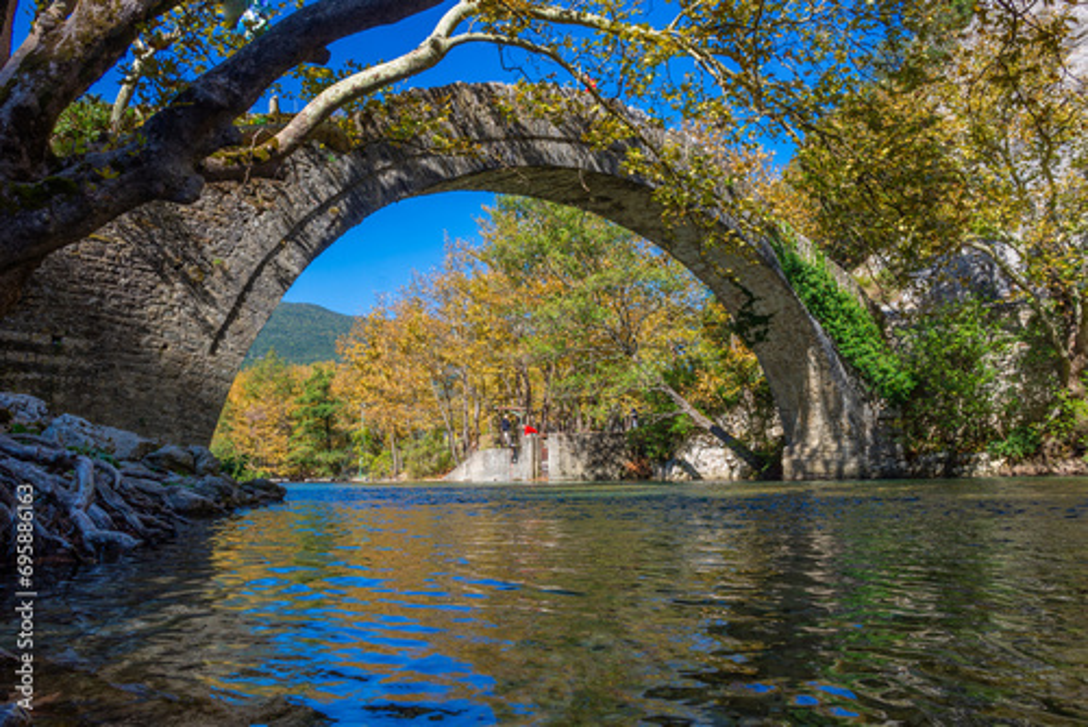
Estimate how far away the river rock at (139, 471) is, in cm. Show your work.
Opposite edges: (120, 467), (162, 475)
True size ≈ 34.4 cm
Size in the image = sqrt((162 - 120)^2 + (475 - 467)^2) = 43 px
Focal length ≈ 680 px
Distance = focal length * true size / size in the image = 680 * 34.4 / 43 = 544.0 cm
